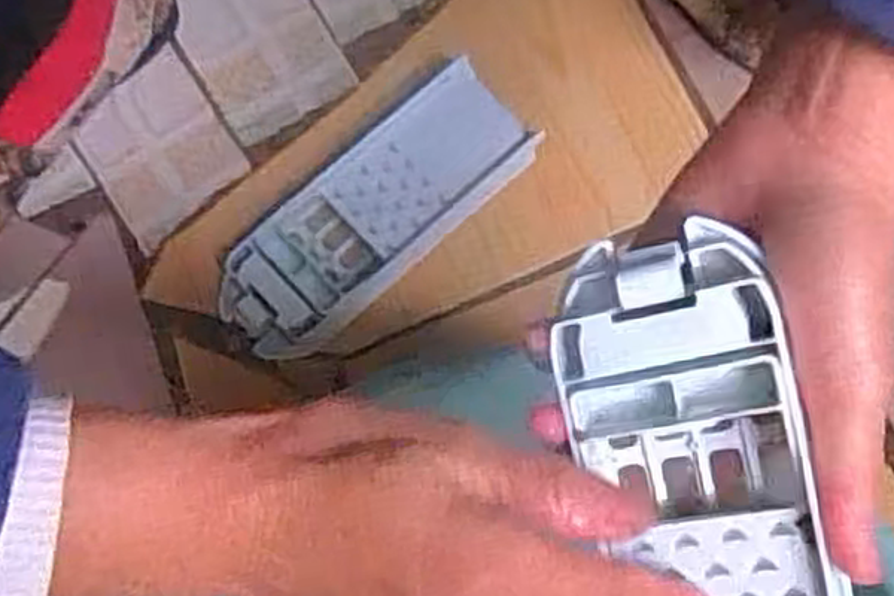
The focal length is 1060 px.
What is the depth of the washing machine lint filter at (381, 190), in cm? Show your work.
Endpoints: (236, 330), (501, 100)
True size ~ 19.3 cm
Size in pixels = sqrt((501 - 236)**2 + (330 - 100)**2) = 351 px
Depth = focal length * true size / size in pixels = 1060 * 19.3 / 351 = 58.3 cm
